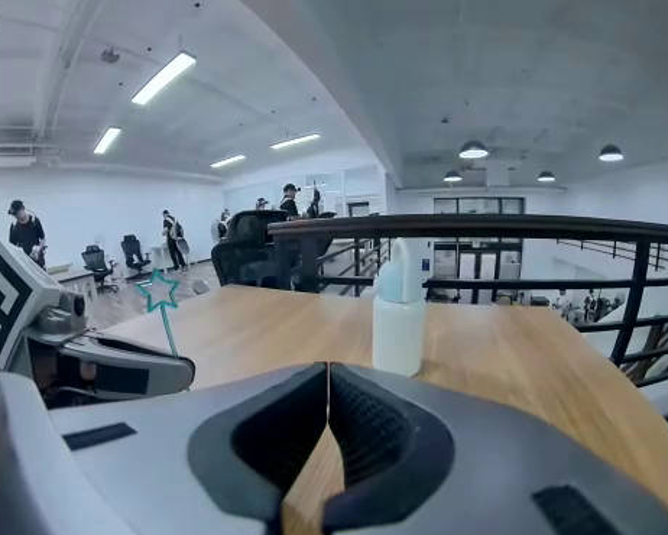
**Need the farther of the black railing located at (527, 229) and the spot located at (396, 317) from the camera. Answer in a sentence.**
Of the black railing located at (527, 229) and the spot located at (396, 317), the one sitting further away is the black railing.

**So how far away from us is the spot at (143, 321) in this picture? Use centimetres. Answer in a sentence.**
The spot at (143, 321) is at a depth of 53.7 cm.

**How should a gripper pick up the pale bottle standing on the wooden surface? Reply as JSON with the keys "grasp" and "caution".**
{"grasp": "close the jaws around the sides of the body", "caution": "keep it upright and squeeze gently"}

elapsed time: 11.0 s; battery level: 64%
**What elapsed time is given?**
11.0 s

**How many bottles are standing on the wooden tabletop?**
There is one bottle on the tabletop.

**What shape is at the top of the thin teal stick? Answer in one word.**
Star

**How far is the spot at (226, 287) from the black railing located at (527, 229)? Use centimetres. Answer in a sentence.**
distance from the spot at (226, 287) to the black railing located at (527, 229) is roughly 115.1 cm

